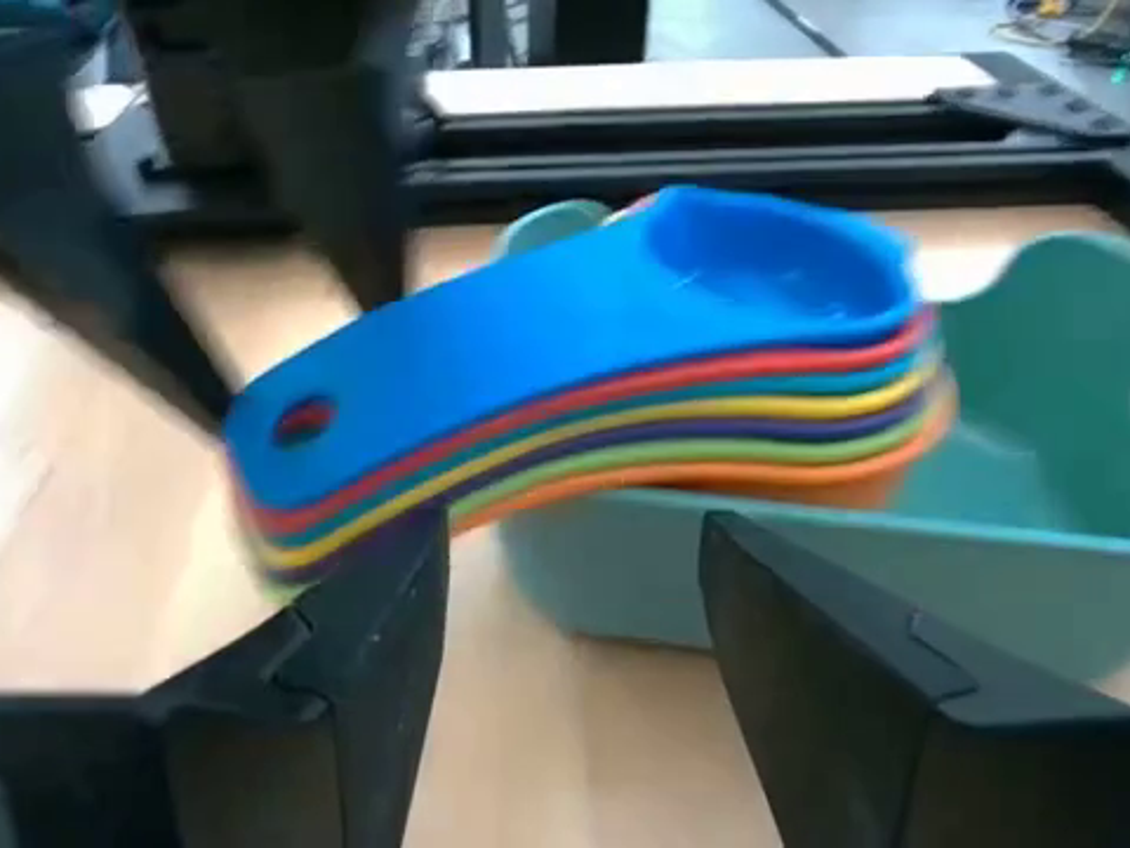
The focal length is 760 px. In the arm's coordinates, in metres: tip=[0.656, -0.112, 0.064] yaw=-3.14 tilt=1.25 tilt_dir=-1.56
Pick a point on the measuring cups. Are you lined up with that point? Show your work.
Measuring cups: at (698, 378)
Spot straight below the gripper: (567, 769)
Offset right in the image ≈ 0.019 m
Offset up in the image ≈ 0.022 m
Image right, in the arm's axes = (cos(yaw), sin(yaw)) = (cos(-3.14), sin(-3.14)) = (-1.000, -0.002)
Image up, in the arm's axes = (-sin(yaw), cos(yaw)) = (0.002, -1.000)
Move = offset right * image right + offset up * image up = 0.019 * (-1.000, -0.002) + 0.022 * (0.002, -1.000) = (-0.019, -0.022) m
Target = tip + move = (0.656, -0.112) + (-0.019, -0.022) = (0.637, -0.134) m
Length of the move = sqrt((-0.019)^2 + (-0.022)^2) = 0.029 m
Lined up (within 0.02 m)? 0.029 >= 0.02, so no
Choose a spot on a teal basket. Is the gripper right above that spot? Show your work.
Teal basket: at (1074, 448)
Spot straight below the gripper: (567, 769)
Offset right in the image ≈ 0.126 m
Offset up in the image ≈ 0.066 m
Image right, in the arm's axes = (cos(yaw), sin(yaw)) = (cos(-3.14), sin(-3.14)) = (-1.000, -0.002)
Image up, in the arm's axes = (-sin(yaw), cos(yaw)) = (0.002, -1.000)
Move = offset right * image right + offset up * image up = 0.126 * (-1.000, -0.002) + 0.066 * (0.002, -1.000) = (-0.126, -0.066) m
Target = tip + move = (0.656, -0.112) + (-0.126, -0.066) = (0.530, -0.178) m
Length of the move = sqrt((-0.126)^2 + (-0.066)^2) = 0.142 m
Lined up (within 0.02 m)? 0.142 >= 0.02, so no
